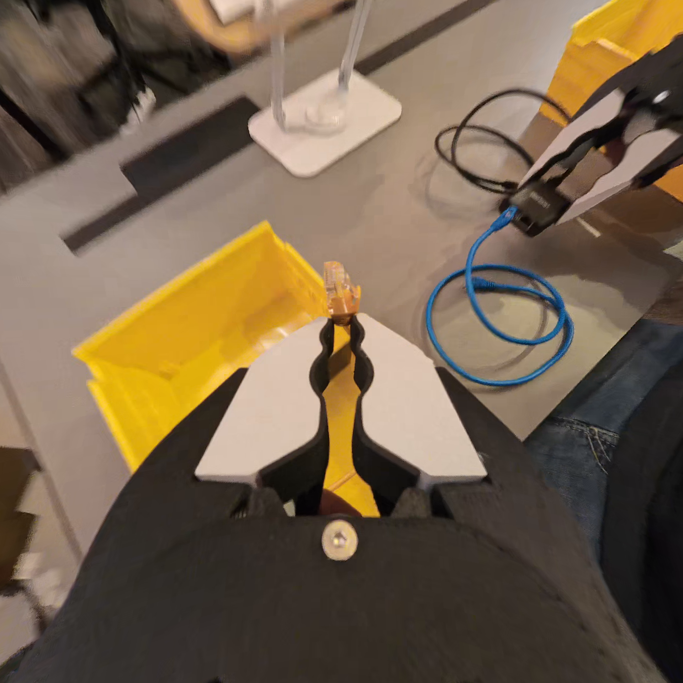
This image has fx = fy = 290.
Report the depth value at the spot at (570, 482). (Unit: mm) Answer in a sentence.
The range from the camera to the spot at (570, 482) is 297 millimetres.
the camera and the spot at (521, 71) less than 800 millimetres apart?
yep
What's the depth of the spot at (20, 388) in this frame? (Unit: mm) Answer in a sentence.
Seen from the camera, the spot at (20, 388) lies at a depth of 359 millimetres.
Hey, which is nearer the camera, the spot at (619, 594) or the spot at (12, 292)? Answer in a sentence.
Out of the spot at (619, 594) and the spot at (12, 292), closest to the camera is the spot at (619, 594).
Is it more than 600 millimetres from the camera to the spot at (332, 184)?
nope
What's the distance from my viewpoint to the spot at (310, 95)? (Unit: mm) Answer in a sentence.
The spot at (310, 95) lies at roughly 501 millimetres from the camera.
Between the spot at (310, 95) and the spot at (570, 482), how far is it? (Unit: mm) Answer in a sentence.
Measured point to point, the spot at (570, 482) and the spot at (310, 95) are 676 millimetres apart.
